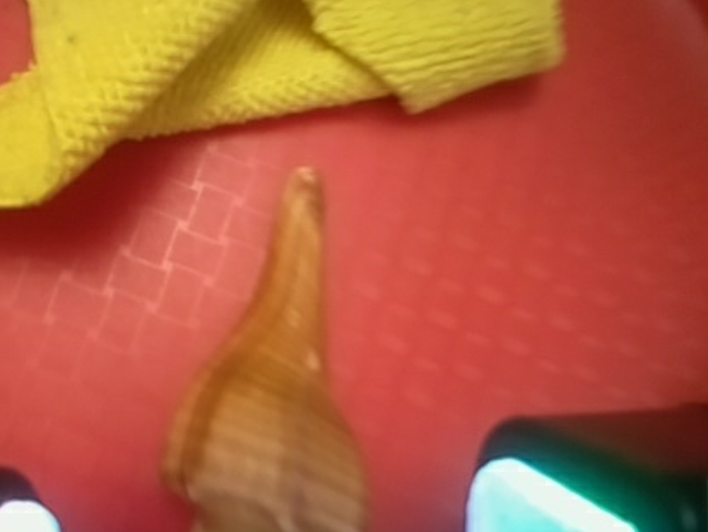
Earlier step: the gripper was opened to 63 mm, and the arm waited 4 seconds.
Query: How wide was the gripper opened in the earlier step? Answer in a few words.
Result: 63 mm
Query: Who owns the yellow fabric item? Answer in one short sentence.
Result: I can't tell from the photo who owns it.
Query: Which has more distance from the camera: the ridged shell at (265, 476) or pixel (185, 144)?
Result: pixel (185, 144)
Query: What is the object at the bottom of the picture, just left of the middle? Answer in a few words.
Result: A brown seashell
Query: How much distance lies between the ridged shell at (265, 476) and the yellow cloth at (248, 2), point to point?
Result: 7.6 cm
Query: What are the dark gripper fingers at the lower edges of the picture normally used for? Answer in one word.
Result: Grasping
